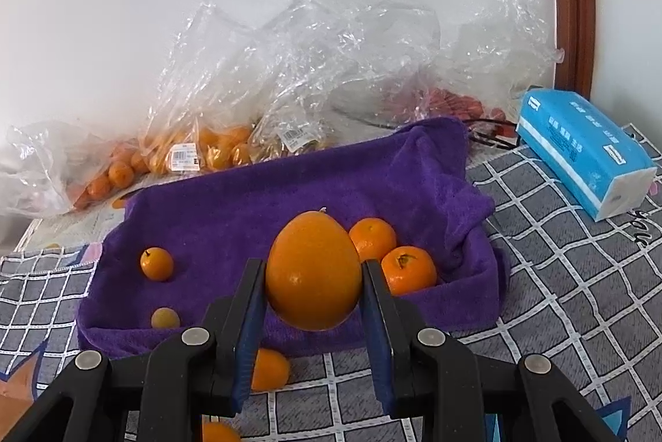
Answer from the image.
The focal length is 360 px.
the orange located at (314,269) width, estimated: 0.029 m
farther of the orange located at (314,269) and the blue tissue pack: the blue tissue pack
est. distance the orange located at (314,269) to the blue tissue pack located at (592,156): 0.289 m
